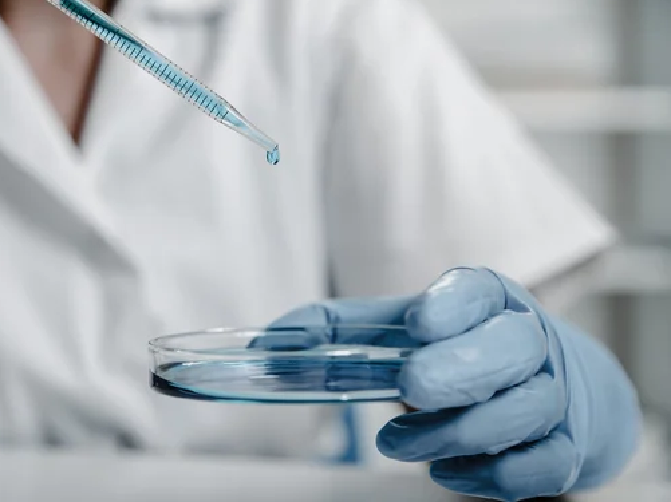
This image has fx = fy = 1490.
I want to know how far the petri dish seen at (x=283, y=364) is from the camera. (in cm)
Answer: 49.9 cm.
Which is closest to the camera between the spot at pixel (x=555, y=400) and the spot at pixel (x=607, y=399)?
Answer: The spot at pixel (x=555, y=400).
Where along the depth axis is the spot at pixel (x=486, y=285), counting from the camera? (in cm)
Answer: 49.9 cm.
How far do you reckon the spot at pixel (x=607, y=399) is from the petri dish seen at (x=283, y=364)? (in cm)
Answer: 15.8 cm.
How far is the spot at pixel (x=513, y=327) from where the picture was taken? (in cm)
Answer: 49.4 cm.
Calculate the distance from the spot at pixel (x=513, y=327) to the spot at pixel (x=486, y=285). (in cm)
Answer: 1.7 cm.
